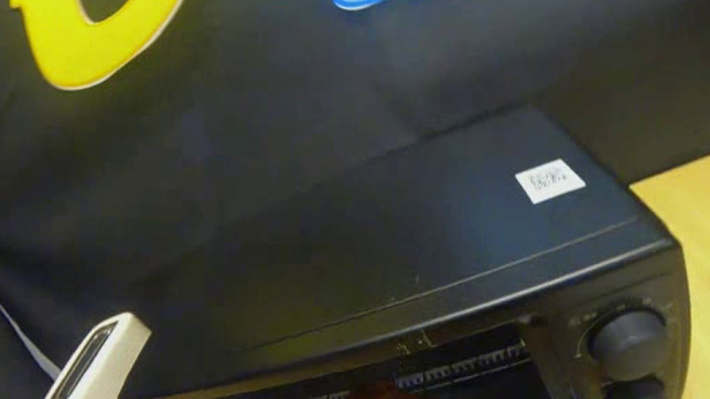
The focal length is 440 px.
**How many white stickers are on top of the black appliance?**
There is one white sticker on top of it.

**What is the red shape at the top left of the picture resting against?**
The shape at the top left is yellow, not red, and it is against a black background.

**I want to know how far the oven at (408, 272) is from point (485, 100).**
approximately 13.8 inches

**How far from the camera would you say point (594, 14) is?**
approximately 16.3 inches

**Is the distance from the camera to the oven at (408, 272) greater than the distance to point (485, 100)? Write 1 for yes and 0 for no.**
0

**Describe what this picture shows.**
A black toaster oven with round knobs and a white printed sticker on top sits against a dark backdrop with yellow and blue shapes, with part of a pale gripper at the lower left.

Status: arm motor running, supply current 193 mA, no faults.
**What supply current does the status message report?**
The reported supply current is 193 mA.

